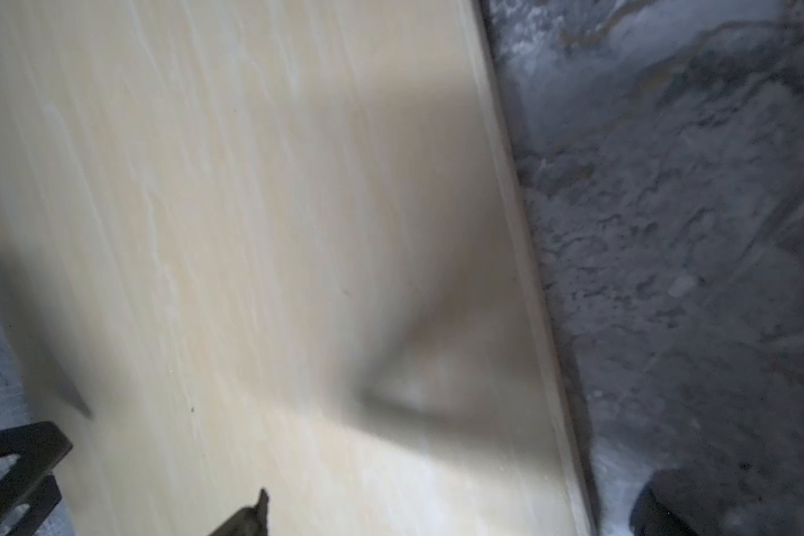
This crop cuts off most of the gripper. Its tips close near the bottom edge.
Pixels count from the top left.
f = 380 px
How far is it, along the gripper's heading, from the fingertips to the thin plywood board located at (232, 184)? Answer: Roughly 57 mm.
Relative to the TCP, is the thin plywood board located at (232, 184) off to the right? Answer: no
